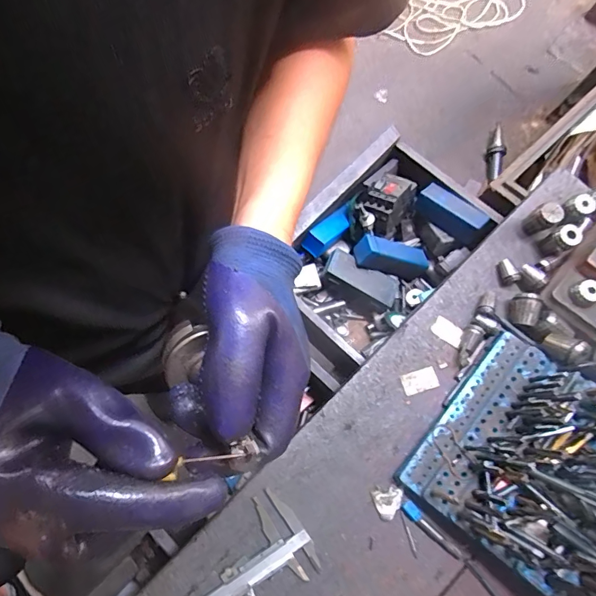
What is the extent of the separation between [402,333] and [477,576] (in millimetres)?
289

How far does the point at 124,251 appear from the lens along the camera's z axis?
0.27 metres

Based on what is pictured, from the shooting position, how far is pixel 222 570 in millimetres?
443

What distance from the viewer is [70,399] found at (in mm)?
175

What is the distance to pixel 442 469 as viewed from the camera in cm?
49.4

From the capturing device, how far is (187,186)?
10.40 inches

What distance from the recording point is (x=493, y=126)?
5.265ft

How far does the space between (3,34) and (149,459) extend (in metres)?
0.19

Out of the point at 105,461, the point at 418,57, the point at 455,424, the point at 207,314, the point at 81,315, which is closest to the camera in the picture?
the point at 105,461

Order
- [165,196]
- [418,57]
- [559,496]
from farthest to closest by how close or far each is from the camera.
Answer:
[418,57] > [559,496] > [165,196]

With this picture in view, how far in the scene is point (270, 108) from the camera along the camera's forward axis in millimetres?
314

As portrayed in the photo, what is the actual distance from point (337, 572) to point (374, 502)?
0.09 meters

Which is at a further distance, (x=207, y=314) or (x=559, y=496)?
(x=559, y=496)

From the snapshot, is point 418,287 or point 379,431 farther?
point 418,287

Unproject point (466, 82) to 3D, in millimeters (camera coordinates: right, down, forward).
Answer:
(578, -758, 1687)

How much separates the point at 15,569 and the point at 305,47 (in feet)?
2.80

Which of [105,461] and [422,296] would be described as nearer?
[105,461]

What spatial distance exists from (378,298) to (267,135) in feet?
1.38

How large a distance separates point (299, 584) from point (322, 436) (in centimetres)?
16.9

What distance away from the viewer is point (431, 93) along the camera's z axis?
1678 mm

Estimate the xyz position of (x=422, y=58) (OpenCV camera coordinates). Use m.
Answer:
(0.426, -0.854, 1.689)

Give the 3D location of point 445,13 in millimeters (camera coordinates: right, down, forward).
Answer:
(509, -1021, 1724)

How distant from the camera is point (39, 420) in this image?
168 millimetres
